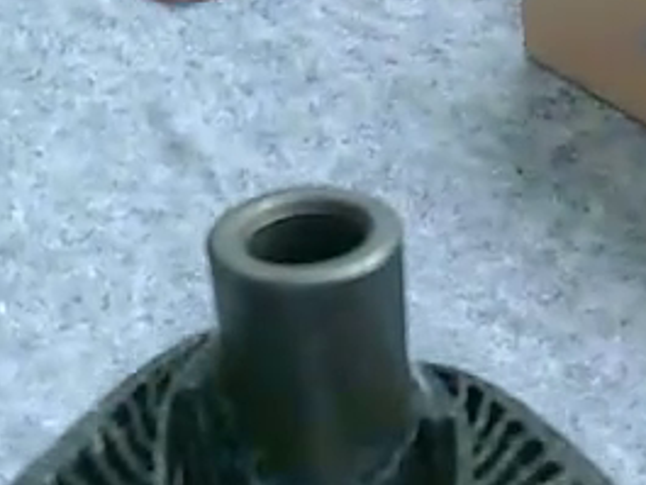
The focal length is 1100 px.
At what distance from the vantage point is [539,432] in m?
0.109

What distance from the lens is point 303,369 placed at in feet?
0.338

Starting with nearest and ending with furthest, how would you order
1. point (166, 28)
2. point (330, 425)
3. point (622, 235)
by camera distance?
1. point (330, 425)
2. point (622, 235)
3. point (166, 28)

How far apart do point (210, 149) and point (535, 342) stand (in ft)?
0.297

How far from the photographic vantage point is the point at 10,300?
24.4 cm

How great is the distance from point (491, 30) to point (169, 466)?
0.184 metres

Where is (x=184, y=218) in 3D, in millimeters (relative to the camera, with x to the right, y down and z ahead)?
(-31, -6, 248)

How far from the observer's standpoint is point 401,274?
0.105 m

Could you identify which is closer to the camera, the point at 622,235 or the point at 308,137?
the point at 622,235

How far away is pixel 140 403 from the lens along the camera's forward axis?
11.5cm

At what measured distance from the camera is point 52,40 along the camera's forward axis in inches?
11.41

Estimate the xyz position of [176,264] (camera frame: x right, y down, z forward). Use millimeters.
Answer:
(-31, 5, 241)

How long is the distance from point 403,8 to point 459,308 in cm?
8.9

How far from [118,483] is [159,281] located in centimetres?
13.9

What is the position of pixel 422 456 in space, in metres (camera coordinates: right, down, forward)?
(0.010, 0.022, 0.115)

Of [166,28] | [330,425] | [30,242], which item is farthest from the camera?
[166,28]

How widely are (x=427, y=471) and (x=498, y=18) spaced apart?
0.571ft

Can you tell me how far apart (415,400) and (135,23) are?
7.78 inches

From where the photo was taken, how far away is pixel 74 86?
0.914 feet

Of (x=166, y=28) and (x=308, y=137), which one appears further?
(x=166, y=28)

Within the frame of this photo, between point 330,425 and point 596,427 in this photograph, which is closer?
point 330,425

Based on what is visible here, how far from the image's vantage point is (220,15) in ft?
0.934

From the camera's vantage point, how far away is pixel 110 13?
29.2 centimetres
